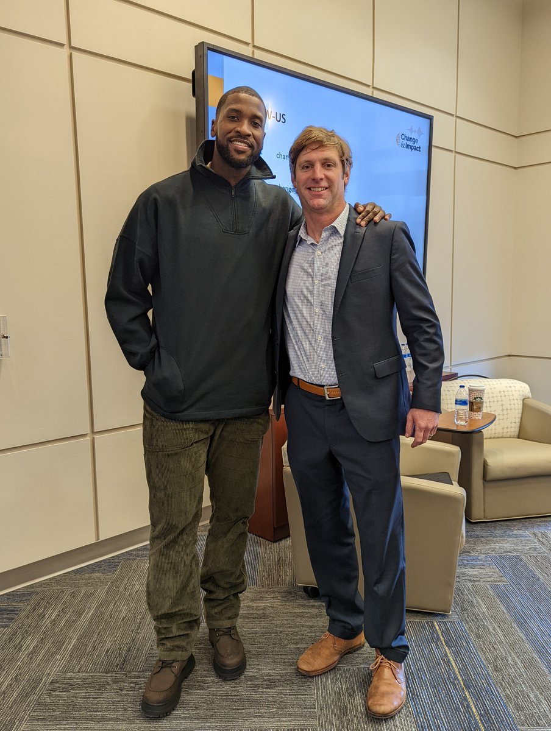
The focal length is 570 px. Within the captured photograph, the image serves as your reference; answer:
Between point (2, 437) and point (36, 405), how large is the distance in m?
0.20

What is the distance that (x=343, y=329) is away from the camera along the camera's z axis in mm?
1754

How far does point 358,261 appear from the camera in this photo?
5.74 ft

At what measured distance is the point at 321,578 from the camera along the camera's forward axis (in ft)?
6.62

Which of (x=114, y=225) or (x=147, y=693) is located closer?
(x=147, y=693)

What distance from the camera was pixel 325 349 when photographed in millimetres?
1805

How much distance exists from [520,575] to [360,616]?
3.63ft

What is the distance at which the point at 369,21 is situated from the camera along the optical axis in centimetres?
384

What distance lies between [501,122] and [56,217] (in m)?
4.12

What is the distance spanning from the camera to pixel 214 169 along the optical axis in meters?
1.92

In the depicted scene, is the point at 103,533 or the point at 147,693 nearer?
the point at 147,693

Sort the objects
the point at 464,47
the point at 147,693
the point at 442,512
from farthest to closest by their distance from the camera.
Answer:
the point at 464,47
the point at 442,512
the point at 147,693

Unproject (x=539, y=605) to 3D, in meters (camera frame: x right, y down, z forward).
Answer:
(1.14, 1.03, 2.47)

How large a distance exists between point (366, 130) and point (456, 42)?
1.52m

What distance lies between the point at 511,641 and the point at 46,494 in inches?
82.4

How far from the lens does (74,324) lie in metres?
2.72

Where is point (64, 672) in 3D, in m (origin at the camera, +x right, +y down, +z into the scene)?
(-0.75, 1.10, 2.05)

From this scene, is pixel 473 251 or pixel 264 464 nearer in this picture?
pixel 264 464

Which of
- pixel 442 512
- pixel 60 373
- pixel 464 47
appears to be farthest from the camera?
pixel 464 47

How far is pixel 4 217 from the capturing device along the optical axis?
8.05 ft

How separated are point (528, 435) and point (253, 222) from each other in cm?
273

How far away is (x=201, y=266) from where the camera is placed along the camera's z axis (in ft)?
5.99

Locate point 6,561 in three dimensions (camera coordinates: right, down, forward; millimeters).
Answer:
(-1214, 887, 2590)
